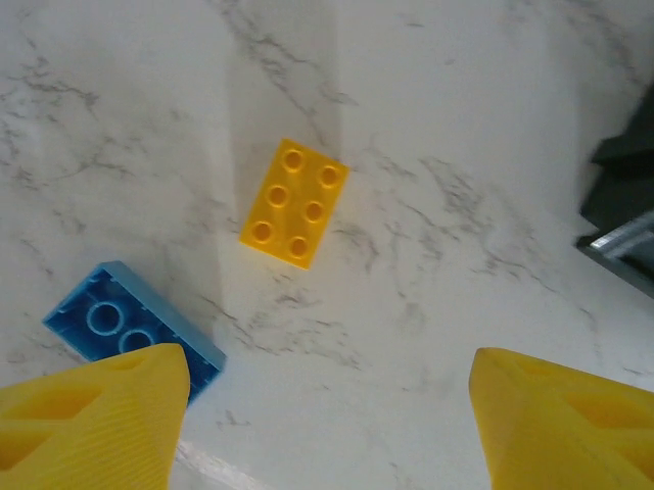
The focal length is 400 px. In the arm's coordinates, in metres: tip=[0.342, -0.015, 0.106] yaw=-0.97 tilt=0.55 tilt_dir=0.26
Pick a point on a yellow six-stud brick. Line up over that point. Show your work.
Yellow six-stud brick: at (294, 204)
Going straight down, the gripper lands at: (290, 305)
Error right in the picture ≈ -0.001 m
Error up in the picture ≈ 0.045 m
Picture right, in the arm's axes = (cos(yaw), sin(yaw)) = (cos(-0.97), sin(-0.97)) = (0.565, -0.825)
Picture up, in the arm's axes = (-sin(yaw), cos(yaw)) = (0.825, 0.565)
Move = error right × picture right + error up × picture up = -0.001 × (0.565, -0.825) + 0.045 × (0.825, 0.565) = (0.037, 0.026) m
New position = tip + move = (0.342, -0.015) + (0.037, 0.026) = (0.379, 0.011) m
Length of the move = √(0.037² + 0.026²) = 0.045 m
Lined up before moving (within 0.02 m)? 0.045 ≥ 0.02, so no
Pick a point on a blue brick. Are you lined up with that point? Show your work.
Blue brick: at (131, 329)
Going straight down, the gripper lands at: (290, 305)
Error right in the picture ≈ -0.064 m
Error up in the picture ≈ -0.006 m
Picture right, in the arm's axes = (cos(yaw), sin(yaw)) = (cos(-0.97), sin(-0.97)) = (0.565, -0.825)
Picture up, in the arm's axes = (-sin(yaw), cos(yaw)) = (0.825, 0.565)
Move = error right × picture right + error up × picture up = -0.064 × (0.565, -0.825) + (-0.006) × (0.825, 0.565) = (-0.041, 0.049) m
New position = tip + move = (0.342, -0.015) + (-0.041, 0.049) = (0.301, 0.034) m
Length of the move = √((-0.041)² + 0.049²) = 0.064 m
Lined up (within 0.02 m)? 0.064 ≥ 0.02, so no
